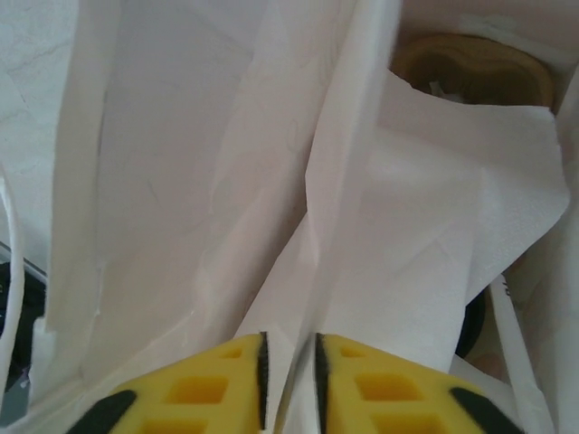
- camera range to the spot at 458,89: 9.4 inches
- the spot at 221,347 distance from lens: 3.2 inches
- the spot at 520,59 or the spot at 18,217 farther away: the spot at 18,217
